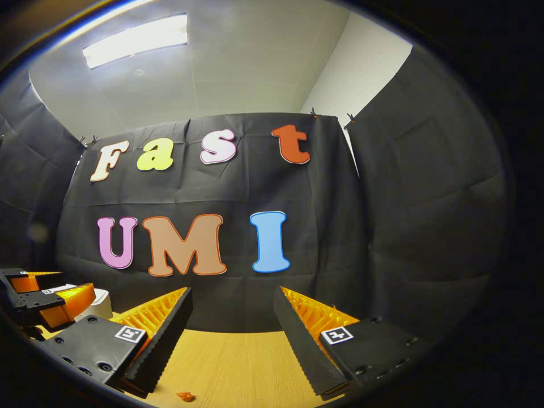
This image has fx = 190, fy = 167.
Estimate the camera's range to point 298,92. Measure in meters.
1.845 meters.

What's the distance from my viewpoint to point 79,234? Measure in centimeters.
Estimated at 57.5 centimeters.

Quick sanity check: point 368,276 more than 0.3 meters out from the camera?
Yes

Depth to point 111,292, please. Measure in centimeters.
About 53.3 centimeters from the camera.

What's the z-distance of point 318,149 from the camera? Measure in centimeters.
Depth: 90.0 centimeters.

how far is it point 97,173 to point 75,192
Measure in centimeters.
Roughly 23.9 centimeters.

